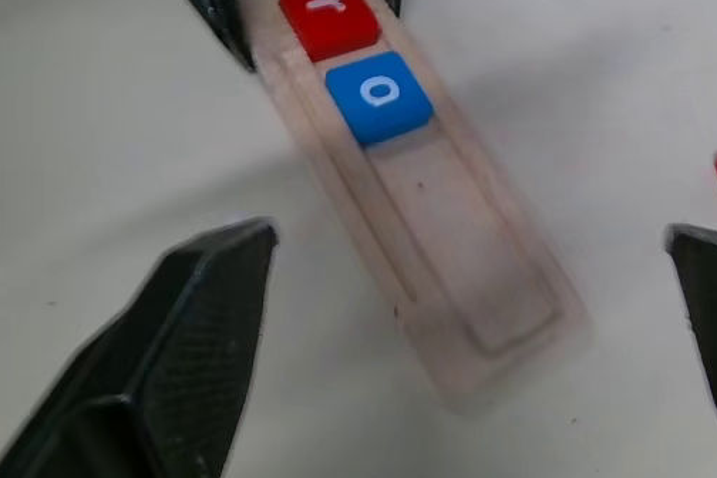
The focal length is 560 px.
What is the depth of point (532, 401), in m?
0.193
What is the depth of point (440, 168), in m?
0.230
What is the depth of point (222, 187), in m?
0.205
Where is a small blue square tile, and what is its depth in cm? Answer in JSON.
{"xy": [377, 93], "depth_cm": 22.4}
